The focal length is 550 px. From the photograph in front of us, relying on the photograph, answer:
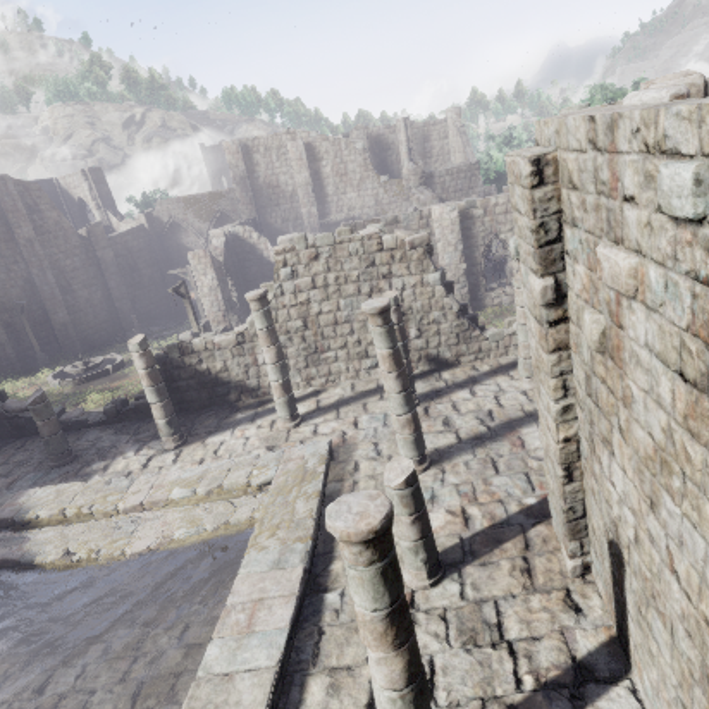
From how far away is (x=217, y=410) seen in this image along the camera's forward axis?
18.7 m

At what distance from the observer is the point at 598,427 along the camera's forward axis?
253 inches

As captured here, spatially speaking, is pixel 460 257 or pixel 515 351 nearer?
pixel 515 351

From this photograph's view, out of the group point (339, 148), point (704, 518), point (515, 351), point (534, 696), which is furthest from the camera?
point (339, 148)

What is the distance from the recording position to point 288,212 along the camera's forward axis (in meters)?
48.1

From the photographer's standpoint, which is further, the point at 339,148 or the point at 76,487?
the point at 339,148

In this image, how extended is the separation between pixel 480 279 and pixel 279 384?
660 inches

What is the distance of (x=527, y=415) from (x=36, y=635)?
11.4 metres

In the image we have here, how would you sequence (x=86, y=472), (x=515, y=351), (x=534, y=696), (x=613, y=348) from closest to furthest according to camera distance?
1. (x=613, y=348)
2. (x=534, y=696)
3. (x=86, y=472)
4. (x=515, y=351)

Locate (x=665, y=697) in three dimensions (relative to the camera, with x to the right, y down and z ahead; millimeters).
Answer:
(3388, 3747, 5523)

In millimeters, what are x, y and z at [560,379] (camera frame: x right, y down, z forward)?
(2838, 345, 7273)

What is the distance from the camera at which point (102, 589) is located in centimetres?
1157

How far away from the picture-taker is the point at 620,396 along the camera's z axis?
5.52 meters

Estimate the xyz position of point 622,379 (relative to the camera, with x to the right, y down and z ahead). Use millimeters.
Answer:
(2772, 258, 5398)

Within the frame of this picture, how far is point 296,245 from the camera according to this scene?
17069 millimetres

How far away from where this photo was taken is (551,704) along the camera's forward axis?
6717mm

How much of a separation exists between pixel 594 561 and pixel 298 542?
5293mm

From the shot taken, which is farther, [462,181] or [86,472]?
[462,181]

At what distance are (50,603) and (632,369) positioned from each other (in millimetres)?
11817

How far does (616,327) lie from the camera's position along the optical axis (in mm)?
5337

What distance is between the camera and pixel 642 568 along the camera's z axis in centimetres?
562

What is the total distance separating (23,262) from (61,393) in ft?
48.0

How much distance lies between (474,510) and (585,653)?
12.0 ft
